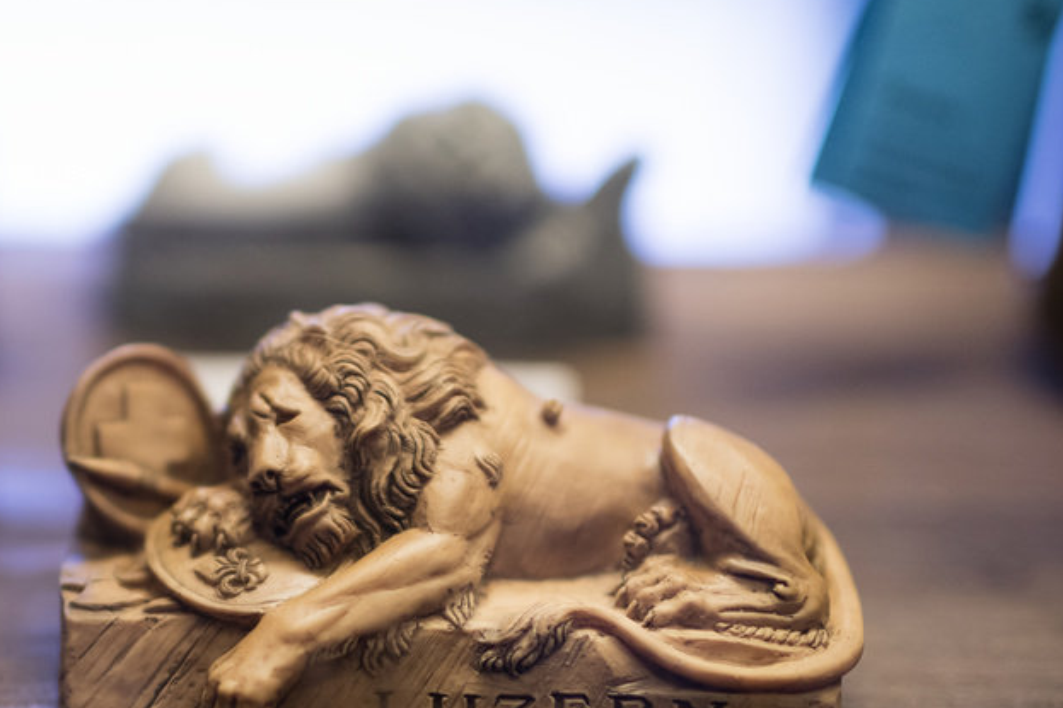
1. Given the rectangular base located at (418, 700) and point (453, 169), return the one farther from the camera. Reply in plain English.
Point (453, 169), it's more distant.
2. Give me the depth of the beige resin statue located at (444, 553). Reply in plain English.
Roughly 25.8 cm.
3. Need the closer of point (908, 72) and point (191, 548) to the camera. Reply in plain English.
Point (191, 548), by the look of it.
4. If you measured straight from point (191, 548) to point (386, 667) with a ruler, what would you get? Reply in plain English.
roughly 3.3 cm
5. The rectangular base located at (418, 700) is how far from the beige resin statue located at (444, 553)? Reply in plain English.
It's about 1.9 cm.
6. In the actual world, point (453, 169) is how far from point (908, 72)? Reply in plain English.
roughly 9.0 cm
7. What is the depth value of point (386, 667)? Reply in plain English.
Roughly 25.7 cm.
